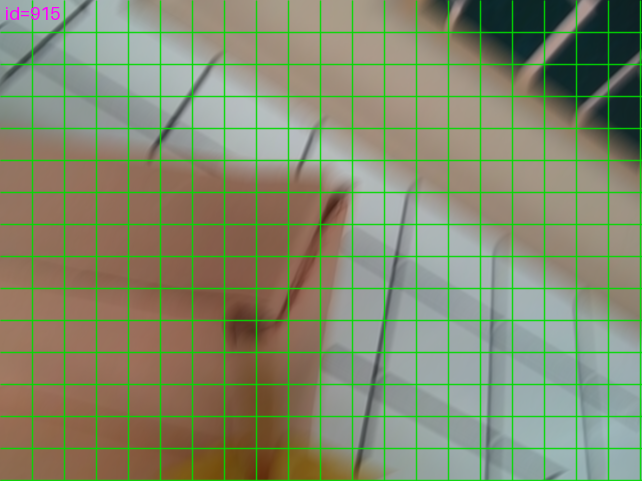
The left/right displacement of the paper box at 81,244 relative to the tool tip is 0.031 metres to the left.
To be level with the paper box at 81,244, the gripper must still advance 0.015 metres.
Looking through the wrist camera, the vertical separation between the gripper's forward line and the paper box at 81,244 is 0.038 metres up.
